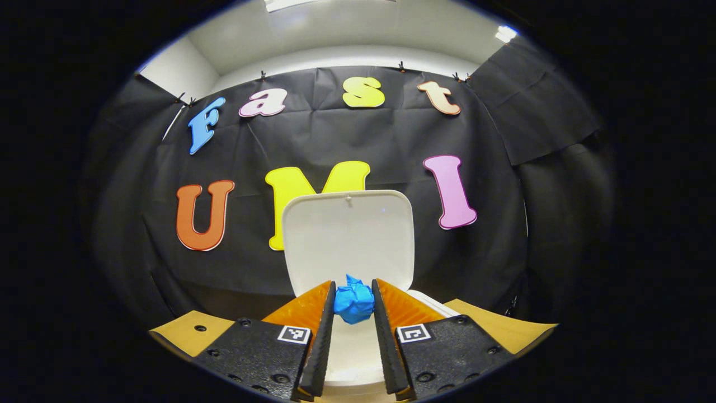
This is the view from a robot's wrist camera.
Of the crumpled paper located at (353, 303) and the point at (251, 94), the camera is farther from the point at (251, 94).
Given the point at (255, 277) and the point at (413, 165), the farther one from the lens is the point at (413, 165).
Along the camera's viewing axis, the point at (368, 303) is 10.4 centimetres out.
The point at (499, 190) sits 53.8 centimetres from the camera.
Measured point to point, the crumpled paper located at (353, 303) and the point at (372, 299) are 1.3 centimetres apart.
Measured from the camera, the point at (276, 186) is 52.2 centimetres away.
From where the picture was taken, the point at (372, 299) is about 10.7 centimetres away.
